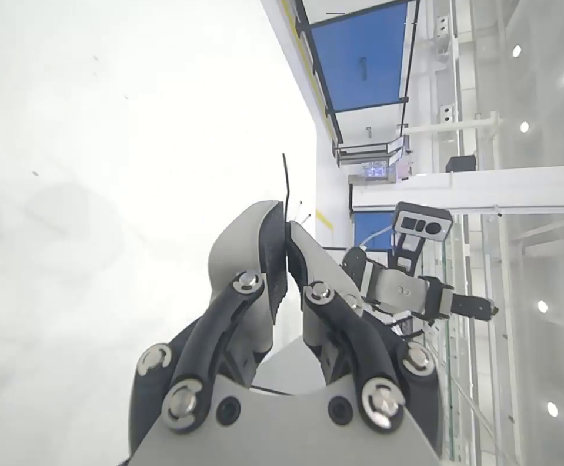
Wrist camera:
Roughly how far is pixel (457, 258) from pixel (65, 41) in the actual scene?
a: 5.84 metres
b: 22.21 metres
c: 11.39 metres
a
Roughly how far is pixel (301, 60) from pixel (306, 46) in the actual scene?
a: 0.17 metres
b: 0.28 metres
a
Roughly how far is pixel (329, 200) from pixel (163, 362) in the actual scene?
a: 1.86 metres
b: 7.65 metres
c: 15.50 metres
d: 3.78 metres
d
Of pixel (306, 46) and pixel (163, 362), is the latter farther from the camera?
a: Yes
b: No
b
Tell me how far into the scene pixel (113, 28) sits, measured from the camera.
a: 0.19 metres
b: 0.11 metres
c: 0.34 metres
a
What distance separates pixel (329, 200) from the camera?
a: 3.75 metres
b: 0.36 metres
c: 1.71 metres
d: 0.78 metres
a
